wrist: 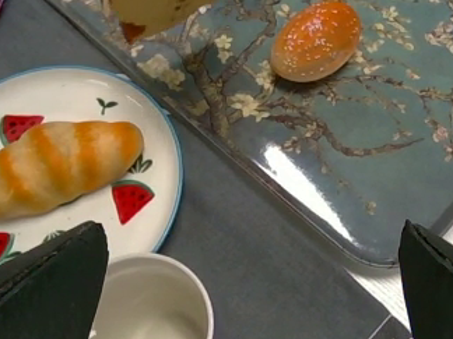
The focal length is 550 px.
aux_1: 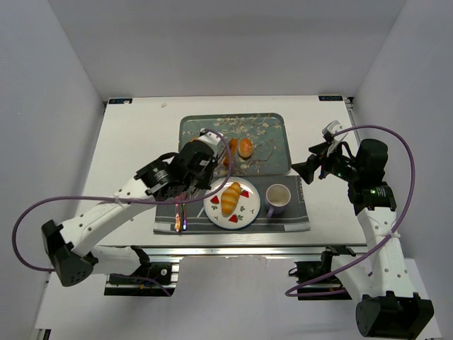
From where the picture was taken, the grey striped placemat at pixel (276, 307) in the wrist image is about 381 mm away.
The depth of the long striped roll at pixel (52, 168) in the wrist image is 388 mm.
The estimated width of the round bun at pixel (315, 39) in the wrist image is 55 mm.
